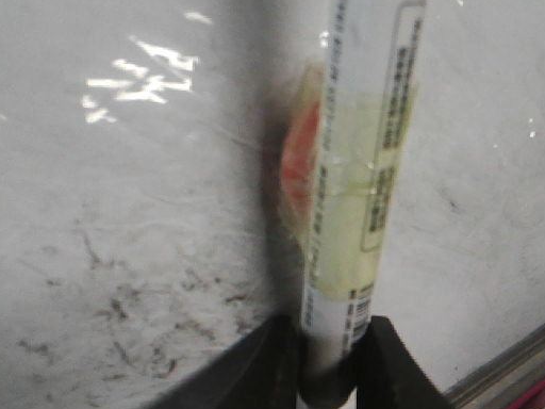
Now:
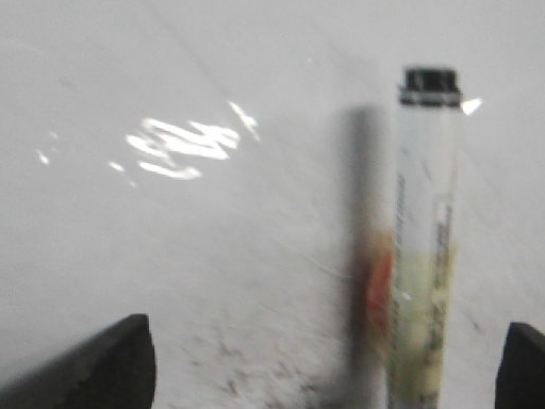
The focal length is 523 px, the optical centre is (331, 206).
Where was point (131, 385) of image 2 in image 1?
on the gripper
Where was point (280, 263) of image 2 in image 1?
[166, 133]
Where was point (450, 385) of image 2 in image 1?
[424, 278]
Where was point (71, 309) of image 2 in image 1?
out of view
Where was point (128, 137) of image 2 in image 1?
out of view
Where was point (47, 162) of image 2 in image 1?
out of view
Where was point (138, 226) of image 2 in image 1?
out of view
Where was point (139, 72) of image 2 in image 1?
out of view
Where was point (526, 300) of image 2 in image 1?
[512, 170]
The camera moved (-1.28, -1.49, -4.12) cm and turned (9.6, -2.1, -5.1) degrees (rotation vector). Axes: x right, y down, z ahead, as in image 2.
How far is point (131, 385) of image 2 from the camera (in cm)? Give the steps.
Match in image 1: it moves with the camera, so can't triangulate
Estimated depth ≈ 9.9 cm
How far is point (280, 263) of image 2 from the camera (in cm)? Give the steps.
Match in image 1: (166, 133)
Lens distortion: small
Without the rotation = (166, 133) rotated by (-9.6, 2.1, 5.1) degrees = (192, 208)
Parallax in x = 192 - 280 = -88 px
Pixels from centre = 192 - 331 = -139 px
Depth = (focal length · move right - pixels from centre · move ahead) / parallax = (523 · (-1.28) - (-139) · (-4.12)) / (-88) = (-669.44 - 572.68) / (-88) = -1242.12 / (-88) = 14.1 cm
